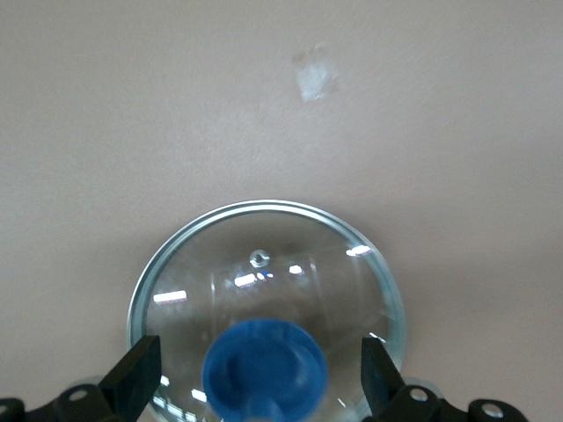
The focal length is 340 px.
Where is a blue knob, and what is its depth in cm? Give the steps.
Pixel: (263, 369)
Endpoints: (202, 370), (327, 370)
Size in the image = 327 - 202 = 125 px
True size: about 6.6 cm
Distance = focal length * true size / size in the image = 340 * 6.6 / 125 = 18.0 cm
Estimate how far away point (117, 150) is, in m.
0.205
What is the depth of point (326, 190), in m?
0.212
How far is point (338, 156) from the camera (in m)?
0.211
